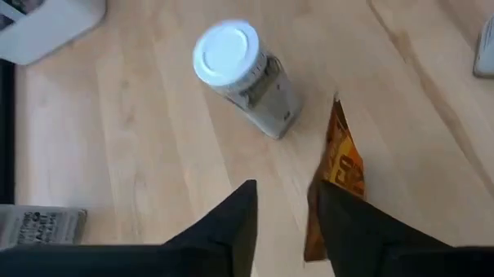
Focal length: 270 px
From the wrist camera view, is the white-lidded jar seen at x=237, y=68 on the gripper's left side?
Yes.

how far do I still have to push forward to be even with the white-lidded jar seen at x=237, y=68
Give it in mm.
63 mm.

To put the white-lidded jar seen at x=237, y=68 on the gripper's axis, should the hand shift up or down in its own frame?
Up.

